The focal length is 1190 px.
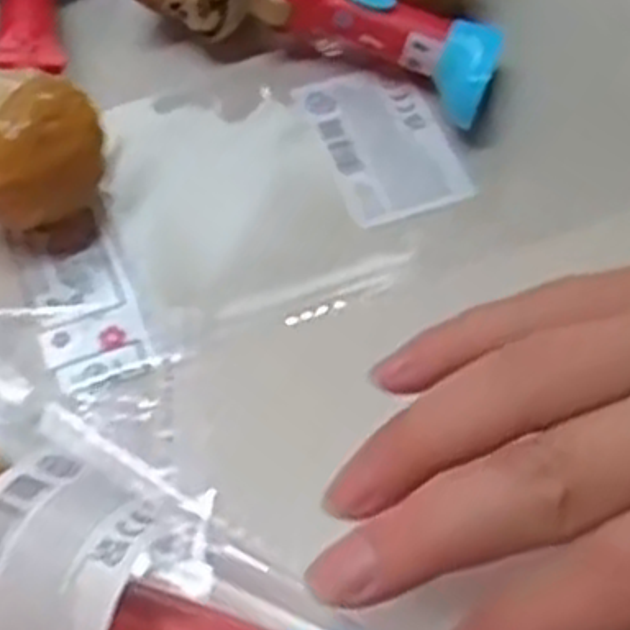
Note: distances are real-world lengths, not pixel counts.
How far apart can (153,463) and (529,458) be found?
0.386 feet

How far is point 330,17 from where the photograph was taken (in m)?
0.375

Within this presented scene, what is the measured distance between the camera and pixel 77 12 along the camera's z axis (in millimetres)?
401

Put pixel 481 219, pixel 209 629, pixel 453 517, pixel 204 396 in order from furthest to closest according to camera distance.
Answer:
pixel 481 219 → pixel 204 396 → pixel 209 629 → pixel 453 517

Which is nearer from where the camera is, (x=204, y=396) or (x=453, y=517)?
(x=453, y=517)

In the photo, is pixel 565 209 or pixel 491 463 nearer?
pixel 491 463

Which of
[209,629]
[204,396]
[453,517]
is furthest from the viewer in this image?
[204,396]

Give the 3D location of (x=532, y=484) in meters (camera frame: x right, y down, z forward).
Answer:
(0.042, 0.032, 0.233)

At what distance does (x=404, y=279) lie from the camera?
13.70 inches

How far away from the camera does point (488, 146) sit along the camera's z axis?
37.2cm

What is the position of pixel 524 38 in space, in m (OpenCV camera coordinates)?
(0.072, -0.095, 0.404)

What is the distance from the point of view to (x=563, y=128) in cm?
39.9

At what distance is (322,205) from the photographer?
361 mm

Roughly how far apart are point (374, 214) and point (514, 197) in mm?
45

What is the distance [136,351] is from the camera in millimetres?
333

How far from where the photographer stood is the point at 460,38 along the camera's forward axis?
374mm

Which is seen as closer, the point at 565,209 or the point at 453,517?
the point at 453,517

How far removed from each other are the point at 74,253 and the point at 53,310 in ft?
0.067

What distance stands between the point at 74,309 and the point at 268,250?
6.0 cm

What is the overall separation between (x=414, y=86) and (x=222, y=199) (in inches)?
2.93

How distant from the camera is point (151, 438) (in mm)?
320

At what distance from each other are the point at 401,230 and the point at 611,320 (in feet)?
0.386

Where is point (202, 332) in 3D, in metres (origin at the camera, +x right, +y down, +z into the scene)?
(-0.032, 0.005, 0.340)
